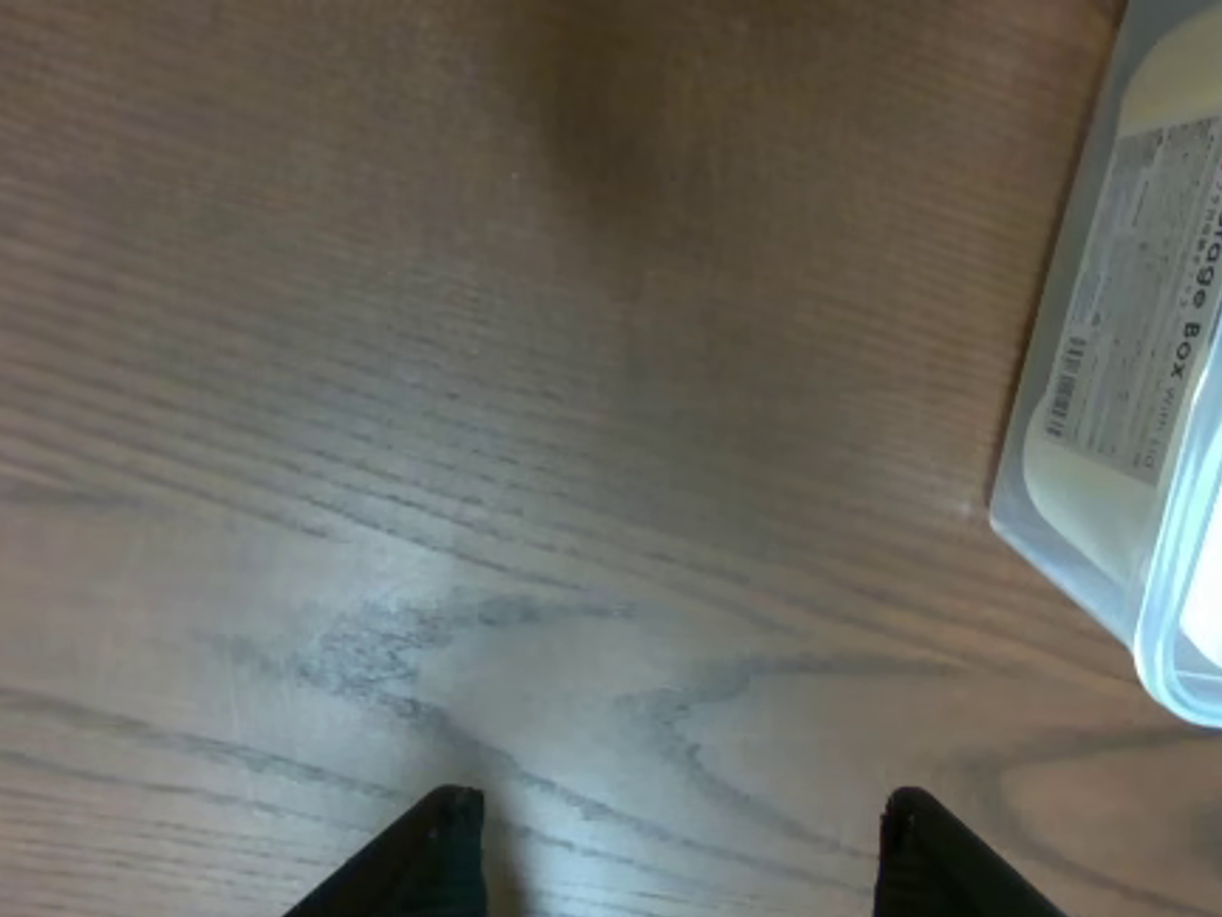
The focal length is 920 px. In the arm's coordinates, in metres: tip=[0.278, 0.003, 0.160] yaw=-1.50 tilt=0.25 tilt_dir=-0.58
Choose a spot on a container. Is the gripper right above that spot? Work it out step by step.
Container: at (1209, 264)
Where the gripper would land: (568, 483)
Offset right in the image ≈ 0.126 m
Offset up in the image ≈ 0.061 m
Image right, in the arm's axes = (cos(yaw), sin(yaw)) = (cos(-1.50), sin(-1.50)) = (0.071, -0.997)
Image up, in the arm's axes = (-sin(yaw), cos(yaw)) = (0.997, 0.071)
Move = offset right × image right + offset up × image up = 0.126 × (0.071, -0.997) + 0.061 × (0.997, 0.071) = (0.070, -0.121) m
Target = tip + move = (0.278, 0.003) + (0.070, -0.121) = (0.348, -0.118) m
Distance to move = √(0.070² + (-0.121)²) = 0.140 m
Lined up (within 0.02 m)? 0.140 ≥ 0.02, so no
